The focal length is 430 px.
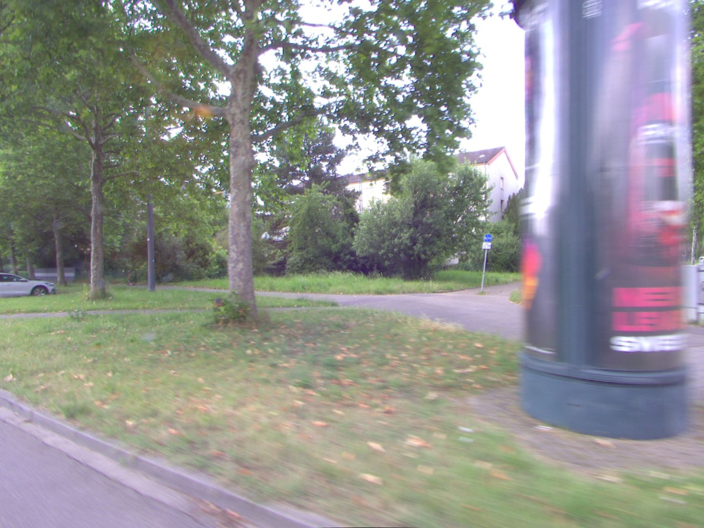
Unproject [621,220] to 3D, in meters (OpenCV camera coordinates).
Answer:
(2.30, -0.36, 3.61)

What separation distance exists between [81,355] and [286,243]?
107ft

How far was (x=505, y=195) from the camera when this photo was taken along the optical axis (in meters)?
54.8

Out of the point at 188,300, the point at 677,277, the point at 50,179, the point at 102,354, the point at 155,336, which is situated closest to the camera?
the point at 677,277

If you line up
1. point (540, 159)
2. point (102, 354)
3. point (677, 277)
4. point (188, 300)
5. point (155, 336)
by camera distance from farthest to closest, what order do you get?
1. point (188, 300)
2. point (155, 336)
3. point (102, 354)
4. point (540, 159)
5. point (677, 277)

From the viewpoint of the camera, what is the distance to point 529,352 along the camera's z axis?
7546 mm

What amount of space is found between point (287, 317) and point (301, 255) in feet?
69.8

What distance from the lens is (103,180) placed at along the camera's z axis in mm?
17564

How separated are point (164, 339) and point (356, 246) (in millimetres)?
20796

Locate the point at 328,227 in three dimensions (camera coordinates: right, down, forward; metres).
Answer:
(-1.74, -2.57, 31.85)

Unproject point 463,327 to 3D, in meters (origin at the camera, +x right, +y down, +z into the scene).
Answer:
(2.60, 1.41, 9.92)

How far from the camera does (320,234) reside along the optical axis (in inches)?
1367

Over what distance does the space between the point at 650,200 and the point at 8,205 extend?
28.5 m

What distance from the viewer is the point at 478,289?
24922 millimetres

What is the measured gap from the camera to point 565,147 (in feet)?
12.7

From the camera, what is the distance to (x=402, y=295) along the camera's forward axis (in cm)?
2061

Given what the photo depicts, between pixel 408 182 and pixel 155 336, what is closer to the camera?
pixel 155 336

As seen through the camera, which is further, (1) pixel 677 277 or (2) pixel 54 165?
(2) pixel 54 165

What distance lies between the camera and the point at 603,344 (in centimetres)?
366

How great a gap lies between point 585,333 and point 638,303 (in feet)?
1.63

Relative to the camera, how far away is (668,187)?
3.58 metres

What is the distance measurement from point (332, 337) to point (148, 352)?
3155 mm

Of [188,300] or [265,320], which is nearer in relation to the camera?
[265,320]
